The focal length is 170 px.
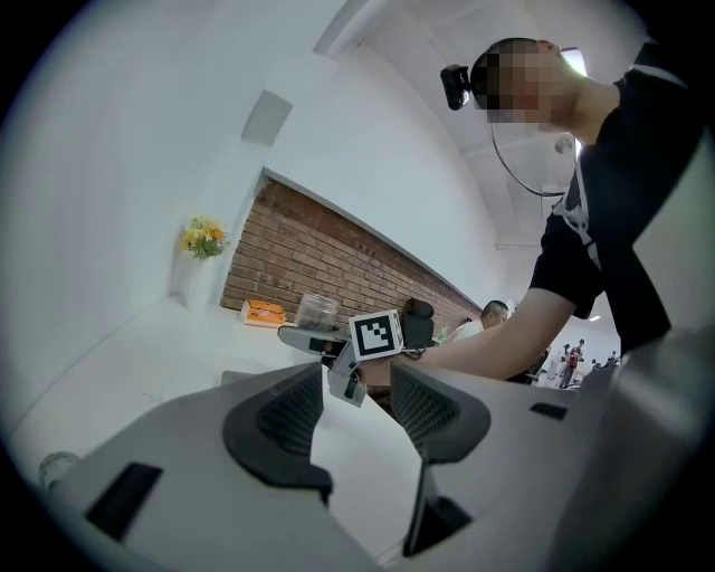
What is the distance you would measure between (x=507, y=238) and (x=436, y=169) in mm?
2735

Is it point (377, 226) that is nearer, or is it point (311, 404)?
point (311, 404)

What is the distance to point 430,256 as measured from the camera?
1427 millimetres

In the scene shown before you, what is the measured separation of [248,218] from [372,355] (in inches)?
35.11

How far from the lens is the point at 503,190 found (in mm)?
1827

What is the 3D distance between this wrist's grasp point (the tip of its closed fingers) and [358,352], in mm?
121

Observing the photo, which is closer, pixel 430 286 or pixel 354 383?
pixel 354 383

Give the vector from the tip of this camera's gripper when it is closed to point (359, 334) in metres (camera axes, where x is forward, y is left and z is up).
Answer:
(0.120, 0.005, -0.016)

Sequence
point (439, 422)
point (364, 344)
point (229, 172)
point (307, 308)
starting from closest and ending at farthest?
point (439, 422)
point (364, 344)
point (307, 308)
point (229, 172)

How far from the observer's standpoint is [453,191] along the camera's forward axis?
1.560 meters

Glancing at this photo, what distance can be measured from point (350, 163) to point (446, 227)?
1157 millimetres

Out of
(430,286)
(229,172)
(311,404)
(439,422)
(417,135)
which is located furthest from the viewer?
(430,286)

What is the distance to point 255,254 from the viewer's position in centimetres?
79.2

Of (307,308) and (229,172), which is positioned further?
(229,172)

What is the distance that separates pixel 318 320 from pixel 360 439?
0.222m

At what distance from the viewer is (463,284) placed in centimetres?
195.3

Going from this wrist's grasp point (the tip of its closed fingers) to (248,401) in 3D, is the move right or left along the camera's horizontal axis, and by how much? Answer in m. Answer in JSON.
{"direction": "left", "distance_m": 0.056}

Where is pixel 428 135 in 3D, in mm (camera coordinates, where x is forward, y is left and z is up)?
(1232, -682, 1436)

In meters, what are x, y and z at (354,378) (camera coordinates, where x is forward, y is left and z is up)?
(0.240, 0.004, -0.144)

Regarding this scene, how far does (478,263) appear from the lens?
88.72 inches

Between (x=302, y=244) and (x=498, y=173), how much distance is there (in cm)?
263.7

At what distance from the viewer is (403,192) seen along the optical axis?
1137 millimetres

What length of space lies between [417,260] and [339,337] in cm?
128.2

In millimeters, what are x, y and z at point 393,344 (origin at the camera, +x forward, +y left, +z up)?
(224, -51, -83)

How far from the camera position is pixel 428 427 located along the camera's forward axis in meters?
0.074

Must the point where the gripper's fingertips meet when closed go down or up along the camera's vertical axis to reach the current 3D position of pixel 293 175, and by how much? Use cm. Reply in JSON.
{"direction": "up", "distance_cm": 58.3}

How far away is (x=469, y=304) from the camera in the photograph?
8.382 ft
